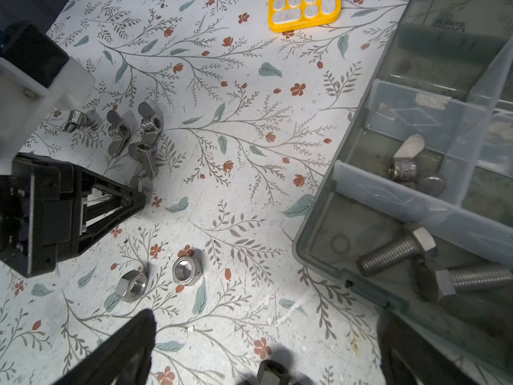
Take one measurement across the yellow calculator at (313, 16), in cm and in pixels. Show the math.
Actual size: about 8.3 cm
Opposite edges: (268, 16), (338, 16)
Size in pixels = 338 - 268 = 70 px
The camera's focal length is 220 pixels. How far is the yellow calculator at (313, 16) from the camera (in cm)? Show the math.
Distance from the camera = focal length * actual size / size in pixels = 220 * 8.3 / 70 = 26.1 cm
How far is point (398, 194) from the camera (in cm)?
14.5
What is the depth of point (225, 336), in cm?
18.9
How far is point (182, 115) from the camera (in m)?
0.275
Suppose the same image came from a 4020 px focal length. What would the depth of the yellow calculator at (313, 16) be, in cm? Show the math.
Distance from the camera = focal length * actual size / size in pixels = 4020 * 8.3 / 70 = 476.7 cm
